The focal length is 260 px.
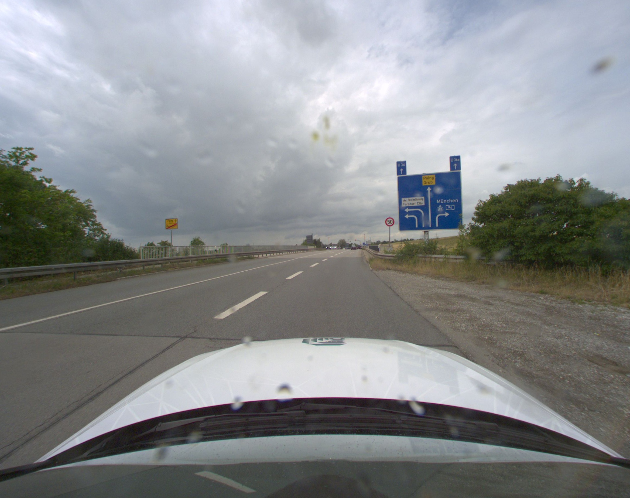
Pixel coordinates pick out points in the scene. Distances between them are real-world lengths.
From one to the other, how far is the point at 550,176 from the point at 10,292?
17.2m

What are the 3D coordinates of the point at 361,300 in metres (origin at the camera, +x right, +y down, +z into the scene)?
(1.16, 1.26, 6.55)

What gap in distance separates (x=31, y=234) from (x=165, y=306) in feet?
36.5

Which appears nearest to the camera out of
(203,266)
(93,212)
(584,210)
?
(584,210)

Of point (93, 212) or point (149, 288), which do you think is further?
point (93, 212)

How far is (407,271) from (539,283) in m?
5.24

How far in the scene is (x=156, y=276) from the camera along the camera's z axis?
12688 millimetres

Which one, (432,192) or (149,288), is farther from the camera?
(432,192)

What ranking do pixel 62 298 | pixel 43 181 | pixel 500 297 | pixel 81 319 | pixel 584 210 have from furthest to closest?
pixel 43 181, pixel 62 298, pixel 584 210, pixel 500 297, pixel 81 319

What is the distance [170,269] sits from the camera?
1495 centimetres

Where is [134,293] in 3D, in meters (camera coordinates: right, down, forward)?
(-5.55, 1.36, 8.25)

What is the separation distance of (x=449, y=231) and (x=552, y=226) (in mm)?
9142

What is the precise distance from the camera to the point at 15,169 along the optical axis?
12.3 metres

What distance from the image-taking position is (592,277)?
627cm

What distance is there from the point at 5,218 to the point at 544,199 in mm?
20936

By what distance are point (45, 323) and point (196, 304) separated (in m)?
2.61

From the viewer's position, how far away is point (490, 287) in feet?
25.0

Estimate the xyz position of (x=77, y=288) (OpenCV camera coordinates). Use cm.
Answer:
(-844, 138, 956)

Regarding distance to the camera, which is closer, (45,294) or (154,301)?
(154,301)

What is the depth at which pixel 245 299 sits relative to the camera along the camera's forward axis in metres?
7.08

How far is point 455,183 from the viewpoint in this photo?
15292 mm

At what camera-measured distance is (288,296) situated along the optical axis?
7.43 metres

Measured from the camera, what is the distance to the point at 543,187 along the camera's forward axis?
282 inches
